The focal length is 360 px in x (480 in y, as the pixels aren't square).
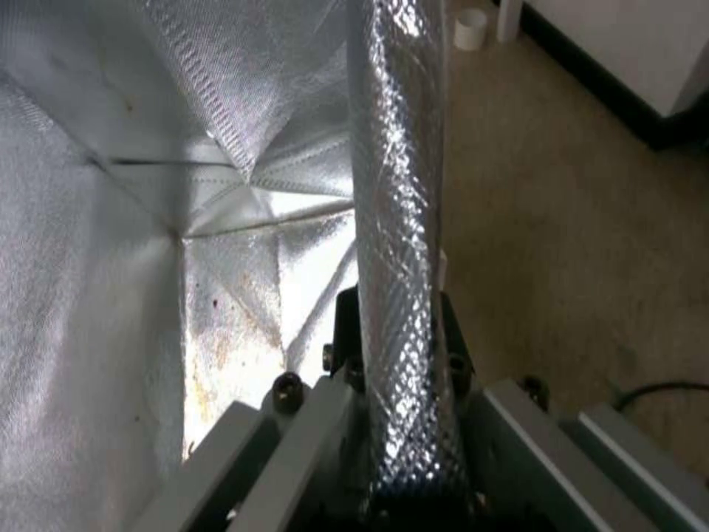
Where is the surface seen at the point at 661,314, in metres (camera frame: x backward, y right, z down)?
(-0.561, 0.487, 0.054)

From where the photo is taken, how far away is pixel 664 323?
0.555 metres

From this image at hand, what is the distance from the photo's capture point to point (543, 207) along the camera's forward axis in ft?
2.246

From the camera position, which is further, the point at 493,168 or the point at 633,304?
the point at 493,168

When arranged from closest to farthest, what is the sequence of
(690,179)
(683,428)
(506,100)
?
(683,428) → (690,179) → (506,100)

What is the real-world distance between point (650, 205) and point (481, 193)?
310mm

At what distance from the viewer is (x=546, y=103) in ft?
2.707

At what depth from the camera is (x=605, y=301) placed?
58.0 centimetres

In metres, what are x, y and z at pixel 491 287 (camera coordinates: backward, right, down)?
(-0.616, 0.236, 0.024)

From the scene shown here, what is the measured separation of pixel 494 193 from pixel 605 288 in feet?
0.761

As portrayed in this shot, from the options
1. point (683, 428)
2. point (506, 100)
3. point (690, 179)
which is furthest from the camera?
point (506, 100)

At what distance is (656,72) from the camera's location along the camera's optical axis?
27.30 inches

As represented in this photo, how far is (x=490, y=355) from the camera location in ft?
1.807

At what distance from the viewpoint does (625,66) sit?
74.6 centimetres

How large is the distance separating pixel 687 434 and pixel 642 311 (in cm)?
14.8

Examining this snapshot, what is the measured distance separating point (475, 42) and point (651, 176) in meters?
0.476

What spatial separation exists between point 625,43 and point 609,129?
0.426 ft

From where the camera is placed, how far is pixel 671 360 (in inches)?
20.73

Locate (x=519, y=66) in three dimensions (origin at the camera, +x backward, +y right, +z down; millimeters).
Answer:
(-897, 417, -384)

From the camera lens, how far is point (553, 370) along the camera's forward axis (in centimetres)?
53.0

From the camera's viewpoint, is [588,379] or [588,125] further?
[588,125]

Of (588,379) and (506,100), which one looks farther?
(506,100)

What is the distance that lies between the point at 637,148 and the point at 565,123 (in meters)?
0.144
